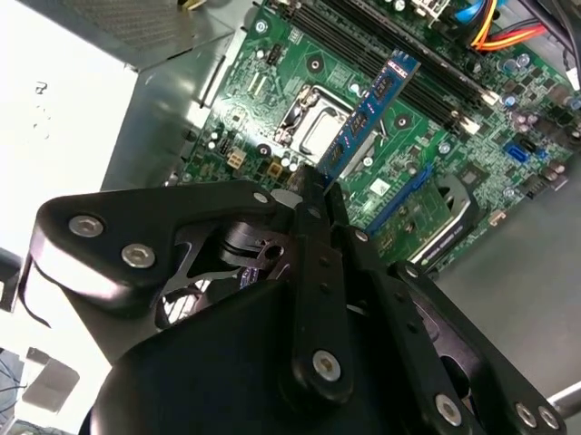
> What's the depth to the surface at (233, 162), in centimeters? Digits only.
28.2
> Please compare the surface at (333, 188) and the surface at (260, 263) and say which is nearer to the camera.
surface at (260, 263)
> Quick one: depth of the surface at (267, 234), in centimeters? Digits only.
11.4
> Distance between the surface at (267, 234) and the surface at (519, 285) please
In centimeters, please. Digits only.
21.8
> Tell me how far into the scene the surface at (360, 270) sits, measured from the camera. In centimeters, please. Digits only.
10.8
